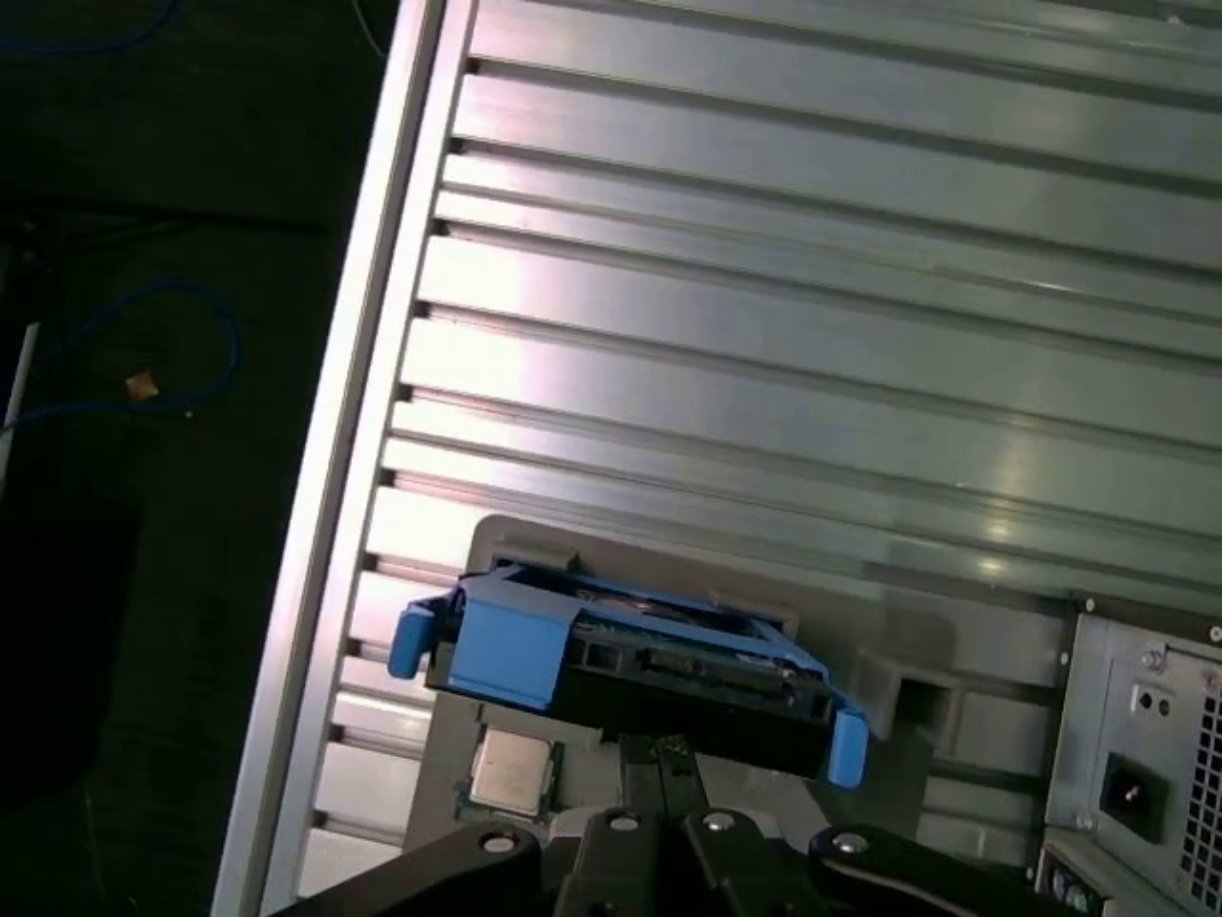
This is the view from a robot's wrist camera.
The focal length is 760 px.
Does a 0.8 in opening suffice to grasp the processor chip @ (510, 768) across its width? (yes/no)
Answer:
No
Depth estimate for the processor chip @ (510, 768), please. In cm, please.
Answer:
The depth is 32.4 cm.
